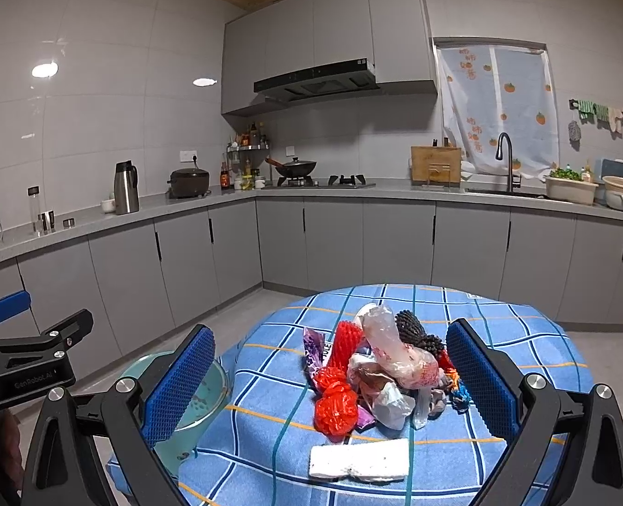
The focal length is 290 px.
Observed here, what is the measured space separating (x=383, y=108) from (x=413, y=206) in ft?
3.136

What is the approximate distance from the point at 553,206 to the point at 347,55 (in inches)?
63.25

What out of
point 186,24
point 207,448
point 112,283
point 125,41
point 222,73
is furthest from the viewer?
point 222,73

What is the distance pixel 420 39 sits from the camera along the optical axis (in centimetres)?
135.6

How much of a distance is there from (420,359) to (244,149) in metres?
2.407

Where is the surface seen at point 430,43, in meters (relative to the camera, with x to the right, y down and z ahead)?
(0.773, -1.389, 1.393)

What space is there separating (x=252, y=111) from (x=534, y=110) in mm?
2355

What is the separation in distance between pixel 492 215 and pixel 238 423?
4.890 ft

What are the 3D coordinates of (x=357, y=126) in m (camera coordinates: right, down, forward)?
(0.356, -0.994, 2.075)

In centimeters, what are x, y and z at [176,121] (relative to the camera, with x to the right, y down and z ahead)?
(-107.2, -101.7, 188.8)

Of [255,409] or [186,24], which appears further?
[186,24]

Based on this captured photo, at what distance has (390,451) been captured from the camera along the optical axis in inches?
9.43

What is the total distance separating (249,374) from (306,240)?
59.76 inches

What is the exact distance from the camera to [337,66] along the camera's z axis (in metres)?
1.541

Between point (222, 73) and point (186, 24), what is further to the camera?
point (222, 73)

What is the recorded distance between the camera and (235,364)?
46.4cm

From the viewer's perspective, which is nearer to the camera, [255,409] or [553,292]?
[255,409]

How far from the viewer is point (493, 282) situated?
1.373 m

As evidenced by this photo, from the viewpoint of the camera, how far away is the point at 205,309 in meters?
1.740

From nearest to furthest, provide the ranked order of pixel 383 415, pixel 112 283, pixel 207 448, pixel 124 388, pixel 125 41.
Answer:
1. pixel 124 388
2. pixel 383 415
3. pixel 207 448
4. pixel 112 283
5. pixel 125 41

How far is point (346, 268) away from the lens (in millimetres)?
1820

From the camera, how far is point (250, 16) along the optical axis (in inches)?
73.21

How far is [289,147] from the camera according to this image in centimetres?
240.9
